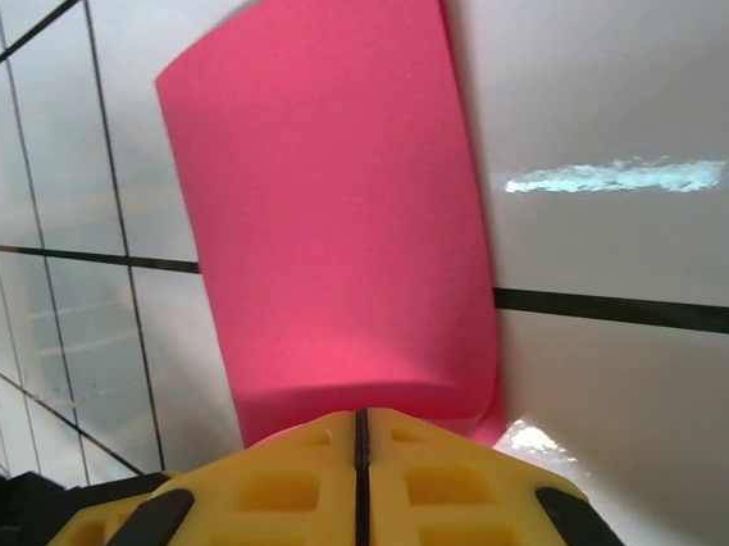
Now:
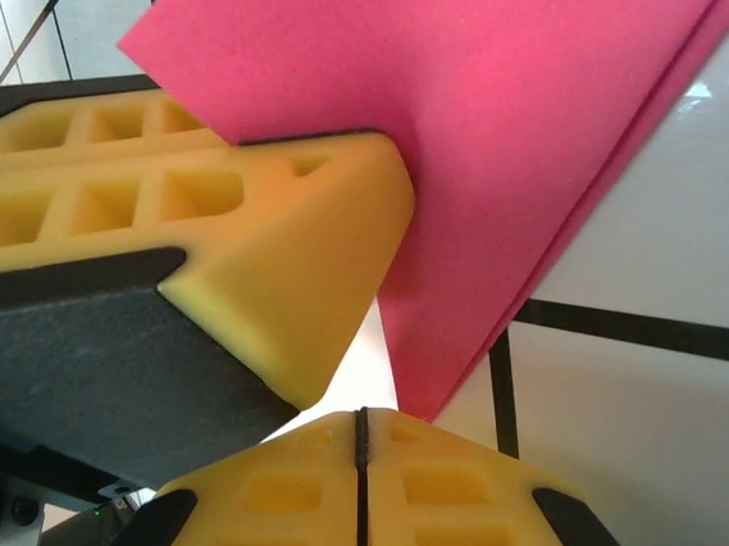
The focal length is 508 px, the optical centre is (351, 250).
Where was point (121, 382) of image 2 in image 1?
out of view
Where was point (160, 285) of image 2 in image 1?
out of view
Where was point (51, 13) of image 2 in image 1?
[43, 258]
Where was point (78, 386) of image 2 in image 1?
out of view
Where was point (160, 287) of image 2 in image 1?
out of view
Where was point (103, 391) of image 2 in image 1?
out of view
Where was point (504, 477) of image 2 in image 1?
on the gripper
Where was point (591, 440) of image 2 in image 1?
out of view
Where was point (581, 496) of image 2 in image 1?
on the gripper
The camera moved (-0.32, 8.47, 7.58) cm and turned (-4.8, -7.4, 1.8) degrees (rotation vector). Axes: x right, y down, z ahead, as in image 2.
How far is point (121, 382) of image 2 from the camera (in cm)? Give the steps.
Same point in image 1: out of view, so can't triangulate
Estimated depth ≈ 6.0 cm
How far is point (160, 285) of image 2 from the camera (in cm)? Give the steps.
Same point in image 1: out of view, so can't triangulate
Estimated depth ≈ 5.2 cm
